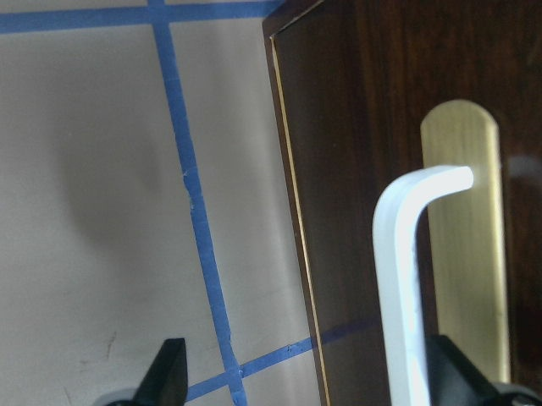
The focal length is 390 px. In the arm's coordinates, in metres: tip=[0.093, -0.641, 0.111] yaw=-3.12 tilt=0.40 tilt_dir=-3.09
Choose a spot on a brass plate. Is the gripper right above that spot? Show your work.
Brass plate: at (460, 131)
Spot straight below the gripper: (227, 274)
Error right in the image ≈ 0.040 m
Error up in the image ≈ 0.083 m
Image right, in the arm's axes = (cos(yaw), sin(yaw)) = (cos(-3.12), sin(-3.12)) = (-1.000, -0.022)
Image up, in the arm's axes = (-sin(yaw), cos(yaw)) = (0.022, -1.000)
Move = error right × image right + error up × image up = 0.040 × (-1.000, -0.022) + 0.083 × (0.022, -1.000) = (-0.038, -0.084) m
Target = tip + move = (0.093, -0.641) + (-0.038, -0.084) = (0.055, -0.725) m
Distance to move = √((-0.038)² + (-0.084)²) = 0.092 m
Lined up (within 0.02 m)? 0.092 ≥ 0.02, so no
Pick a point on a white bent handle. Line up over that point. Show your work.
White bent handle: at (403, 200)
Spot straight below the gripper: (227, 274)
Error right in the image ≈ 0.014 m
Error up in the image ≈ 0.062 m
Image right, in the arm's axes = (cos(yaw), sin(yaw)) = (cos(-3.12), sin(-3.12)) = (-1.000, -0.022)
Image up, in the arm's axes = (-sin(yaw), cos(yaw)) = (0.022, -1.000)
Move = error right × image right + error up × image up = 0.014 × (-1.000, -0.022) + 0.062 × (0.022, -1.000) = (-0.013, -0.062) m
Target = tip + move = (0.093, -0.641) + (-0.013, -0.062) = (0.080, -0.703) m
Distance to move = √((-0.013)² + (-0.062)²) = 0.063 m
Lined up to begin with (within 0.02 m)? 0.063 ≥ 0.02, so no
